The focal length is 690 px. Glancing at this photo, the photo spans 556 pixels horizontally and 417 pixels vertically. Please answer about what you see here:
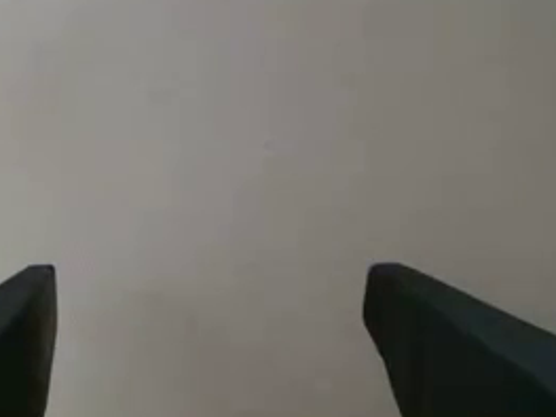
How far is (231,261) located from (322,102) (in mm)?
41

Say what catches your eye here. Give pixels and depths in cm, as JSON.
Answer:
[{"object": "lamp shade", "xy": [163, 79], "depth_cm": 15.2}]

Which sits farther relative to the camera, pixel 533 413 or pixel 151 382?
pixel 151 382

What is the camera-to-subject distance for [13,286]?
9.0 centimetres

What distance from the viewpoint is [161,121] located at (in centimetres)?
15.4

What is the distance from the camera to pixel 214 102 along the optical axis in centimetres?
15.2

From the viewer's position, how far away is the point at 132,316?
16.2 cm

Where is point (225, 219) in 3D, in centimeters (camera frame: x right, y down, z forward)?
(-1.2, 0.2, 15.6)

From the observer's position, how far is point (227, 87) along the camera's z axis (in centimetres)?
15.1

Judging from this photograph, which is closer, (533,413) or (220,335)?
(533,413)

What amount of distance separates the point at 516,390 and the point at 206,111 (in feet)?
0.31

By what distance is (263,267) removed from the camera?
15.7cm

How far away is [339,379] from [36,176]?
0.280 ft

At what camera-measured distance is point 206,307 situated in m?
0.16

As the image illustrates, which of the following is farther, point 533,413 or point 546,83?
point 546,83

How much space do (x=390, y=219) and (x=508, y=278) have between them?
0.03 m

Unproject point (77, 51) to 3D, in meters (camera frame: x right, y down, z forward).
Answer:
(-0.047, -0.036, 0.153)

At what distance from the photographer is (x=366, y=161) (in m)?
0.15
